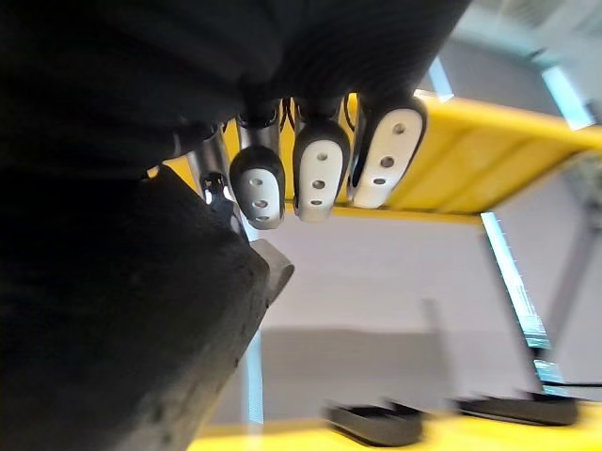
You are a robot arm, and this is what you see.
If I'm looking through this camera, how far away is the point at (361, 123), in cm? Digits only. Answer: 7.5
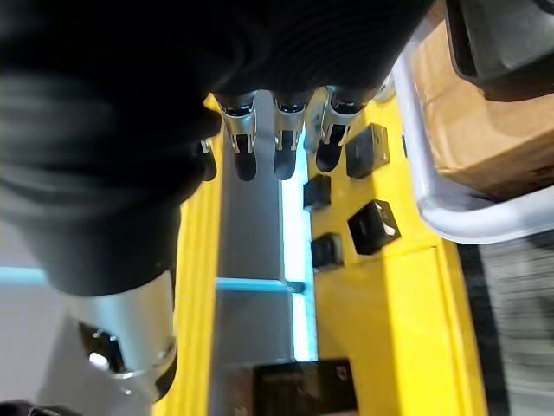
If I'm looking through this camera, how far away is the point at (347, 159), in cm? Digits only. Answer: 71.0
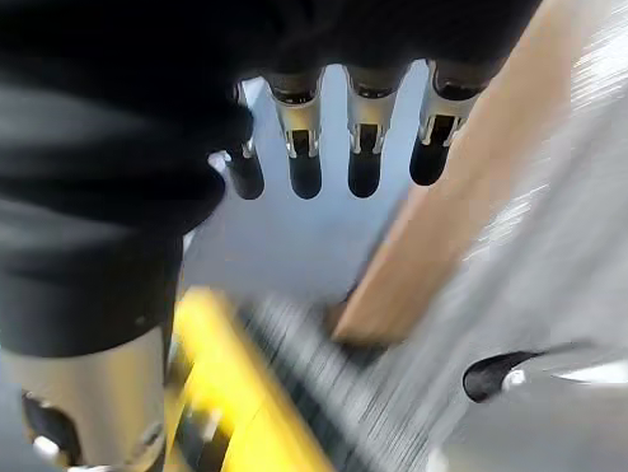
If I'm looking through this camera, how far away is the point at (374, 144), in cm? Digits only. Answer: 15.0
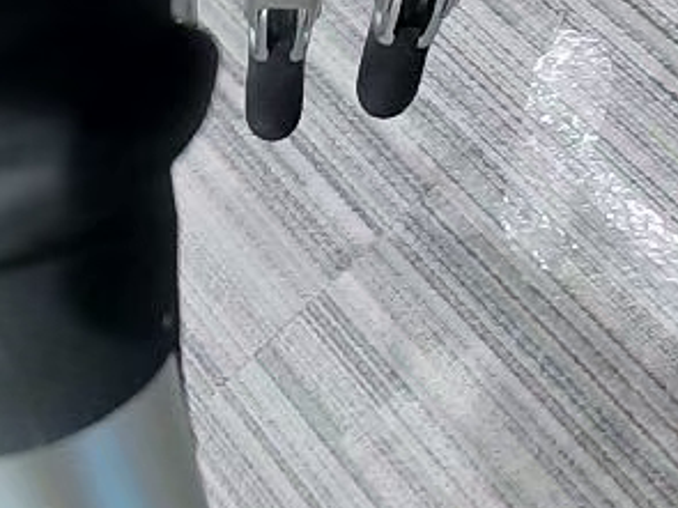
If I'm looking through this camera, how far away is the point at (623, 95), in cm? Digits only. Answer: 57.3
